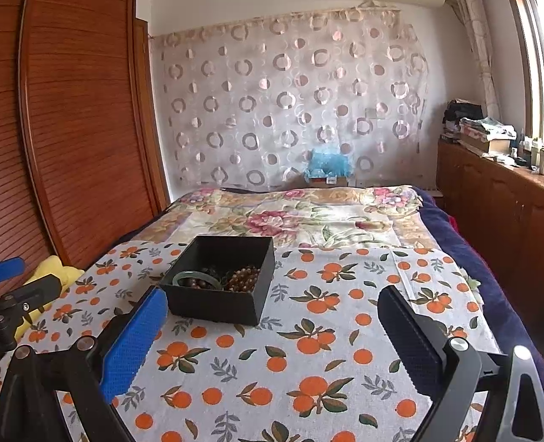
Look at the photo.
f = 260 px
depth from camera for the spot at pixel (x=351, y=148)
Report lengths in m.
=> 2.018
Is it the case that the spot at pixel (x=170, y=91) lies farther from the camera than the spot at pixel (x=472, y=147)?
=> Yep
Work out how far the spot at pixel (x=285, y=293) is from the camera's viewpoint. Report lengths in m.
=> 0.355
